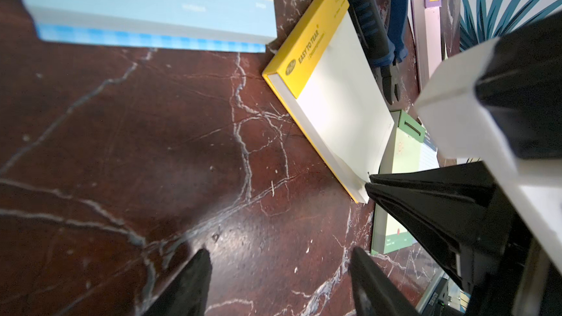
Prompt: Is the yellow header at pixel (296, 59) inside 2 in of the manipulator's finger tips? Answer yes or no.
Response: No.

